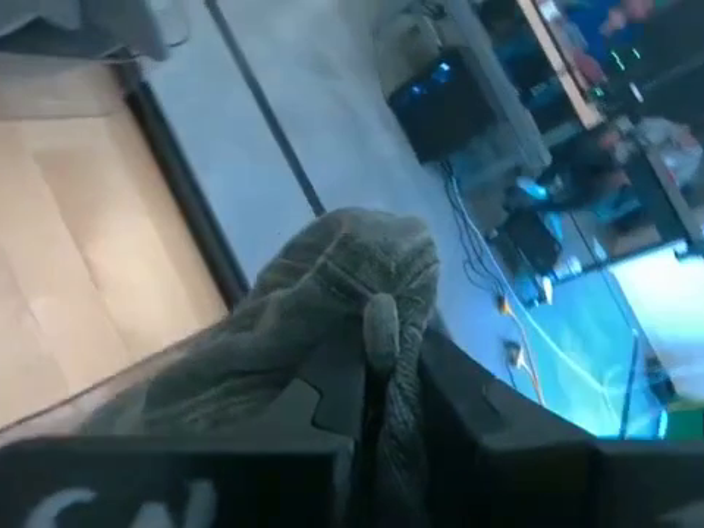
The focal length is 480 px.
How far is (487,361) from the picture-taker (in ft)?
8.328

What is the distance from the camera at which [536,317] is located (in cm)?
317.4

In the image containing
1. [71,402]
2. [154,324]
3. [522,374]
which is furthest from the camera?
[522,374]

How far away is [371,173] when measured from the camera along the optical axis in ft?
7.888

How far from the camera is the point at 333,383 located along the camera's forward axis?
0.237 feet

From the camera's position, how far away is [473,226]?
3.066 m

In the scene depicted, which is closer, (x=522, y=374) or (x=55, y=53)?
(x=55, y=53)

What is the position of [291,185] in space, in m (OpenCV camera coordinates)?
(-0.247, -0.315, 1.897)

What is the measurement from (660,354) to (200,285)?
4.604 meters

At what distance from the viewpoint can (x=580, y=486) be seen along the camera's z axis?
38 mm

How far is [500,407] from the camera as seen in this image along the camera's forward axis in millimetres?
66

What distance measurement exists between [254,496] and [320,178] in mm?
2062

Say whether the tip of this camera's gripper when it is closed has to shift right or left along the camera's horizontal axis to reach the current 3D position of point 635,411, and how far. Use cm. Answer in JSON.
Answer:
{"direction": "right", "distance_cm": 220.7}

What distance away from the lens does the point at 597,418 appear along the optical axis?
10.950 ft

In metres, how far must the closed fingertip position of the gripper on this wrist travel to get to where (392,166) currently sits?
2.548

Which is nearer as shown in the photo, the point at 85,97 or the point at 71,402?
the point at 71,402

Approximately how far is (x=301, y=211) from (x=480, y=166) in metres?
1.589

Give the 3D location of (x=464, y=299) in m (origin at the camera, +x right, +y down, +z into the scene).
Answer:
(0.602, 0.195, 2.601)

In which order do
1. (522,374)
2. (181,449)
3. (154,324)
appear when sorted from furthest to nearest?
(522,374) > (154,324) > (181,449)

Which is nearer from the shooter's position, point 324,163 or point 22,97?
point 22,97

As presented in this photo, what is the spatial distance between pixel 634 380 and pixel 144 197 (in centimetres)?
450.7

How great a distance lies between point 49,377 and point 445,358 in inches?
12.33

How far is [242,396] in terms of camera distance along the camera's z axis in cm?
12.8

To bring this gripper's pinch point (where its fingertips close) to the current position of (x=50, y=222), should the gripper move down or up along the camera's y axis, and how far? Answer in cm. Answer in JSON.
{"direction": "up", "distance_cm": 5.0}

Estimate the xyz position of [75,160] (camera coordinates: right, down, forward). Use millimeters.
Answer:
(-224, -84, 370)

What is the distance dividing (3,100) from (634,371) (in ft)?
15.496

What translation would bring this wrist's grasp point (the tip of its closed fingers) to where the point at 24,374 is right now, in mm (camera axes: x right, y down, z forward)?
(-216, 52, 182)
